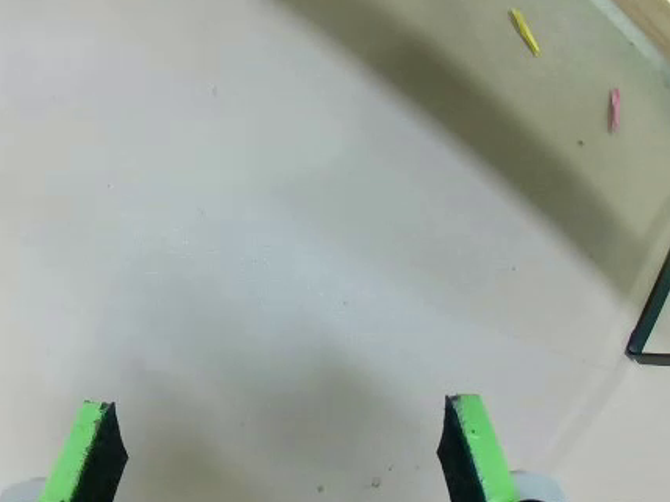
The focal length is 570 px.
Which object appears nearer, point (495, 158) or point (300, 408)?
point (300, 408)

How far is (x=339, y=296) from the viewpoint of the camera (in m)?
0.245

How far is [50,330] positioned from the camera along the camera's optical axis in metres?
0.214

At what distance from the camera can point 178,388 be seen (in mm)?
225

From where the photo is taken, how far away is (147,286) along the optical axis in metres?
0.226

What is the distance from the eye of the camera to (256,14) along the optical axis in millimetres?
249

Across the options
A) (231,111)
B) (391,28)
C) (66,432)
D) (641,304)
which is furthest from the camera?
(641,304)

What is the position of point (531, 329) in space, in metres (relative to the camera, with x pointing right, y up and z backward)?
(0.099, -0.038, -0.267)

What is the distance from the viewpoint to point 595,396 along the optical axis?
274mm

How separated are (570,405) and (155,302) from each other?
0.212 metres

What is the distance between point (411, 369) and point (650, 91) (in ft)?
0.763

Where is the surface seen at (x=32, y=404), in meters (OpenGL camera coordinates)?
(-0.128, -0.066, -0.209)

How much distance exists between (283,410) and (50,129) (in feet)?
0.529

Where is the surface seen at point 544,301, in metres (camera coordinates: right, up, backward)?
(0.106, -0.025, -0.270)

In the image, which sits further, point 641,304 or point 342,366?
point 641,304

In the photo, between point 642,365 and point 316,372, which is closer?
point 316,372

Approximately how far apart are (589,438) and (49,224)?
28.8cm

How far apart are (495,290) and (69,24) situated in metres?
0.239

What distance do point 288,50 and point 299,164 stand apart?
0.056 meters

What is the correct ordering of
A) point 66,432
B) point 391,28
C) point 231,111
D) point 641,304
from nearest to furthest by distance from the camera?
1. point 66,432
2. point 231,111
3. point 391,28
4. point 641,304

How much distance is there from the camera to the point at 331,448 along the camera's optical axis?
0.238 meters

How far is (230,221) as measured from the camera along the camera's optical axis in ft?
0.778

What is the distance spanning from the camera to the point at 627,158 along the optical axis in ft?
0.966
